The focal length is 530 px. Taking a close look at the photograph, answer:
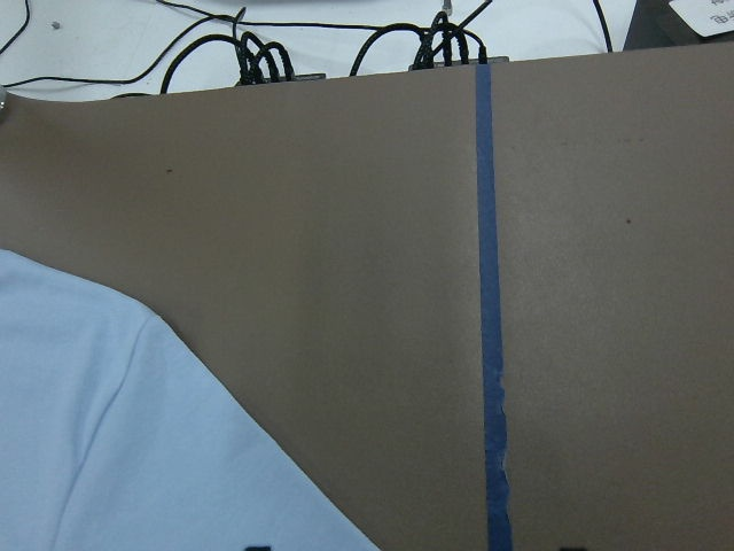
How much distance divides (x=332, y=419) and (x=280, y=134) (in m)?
0.204

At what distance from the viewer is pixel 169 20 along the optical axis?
65.2 cm

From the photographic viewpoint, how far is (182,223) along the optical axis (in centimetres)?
34.5

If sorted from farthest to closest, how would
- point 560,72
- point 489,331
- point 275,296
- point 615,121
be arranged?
point 560,72 > point 615,121 > point 275,296 > point 489,331

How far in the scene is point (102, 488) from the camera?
26.6 cm

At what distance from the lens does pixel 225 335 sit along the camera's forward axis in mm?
299

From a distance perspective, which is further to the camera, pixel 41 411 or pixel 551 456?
pixel 41 411

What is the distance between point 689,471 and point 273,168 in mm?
285

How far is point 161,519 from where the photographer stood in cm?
25.4

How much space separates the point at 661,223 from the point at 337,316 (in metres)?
0.183

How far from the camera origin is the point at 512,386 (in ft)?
0.847

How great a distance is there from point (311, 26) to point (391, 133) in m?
0.312

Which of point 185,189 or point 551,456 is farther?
point 185,189

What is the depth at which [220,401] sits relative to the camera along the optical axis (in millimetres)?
279

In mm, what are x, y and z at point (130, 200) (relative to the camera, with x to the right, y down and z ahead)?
(-163, -50, 363)

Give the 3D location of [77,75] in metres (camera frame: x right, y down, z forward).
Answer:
(-0.347, -0.237, 0.631)

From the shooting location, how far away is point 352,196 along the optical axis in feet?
1.090

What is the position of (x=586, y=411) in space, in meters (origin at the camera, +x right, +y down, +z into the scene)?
(0.102, 0.064, 0.247)

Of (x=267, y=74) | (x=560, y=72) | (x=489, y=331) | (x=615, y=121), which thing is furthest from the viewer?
(x=267, y=74)

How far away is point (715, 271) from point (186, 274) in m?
0.293

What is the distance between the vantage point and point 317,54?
1.857 ft

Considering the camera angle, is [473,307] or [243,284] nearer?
[473,307]
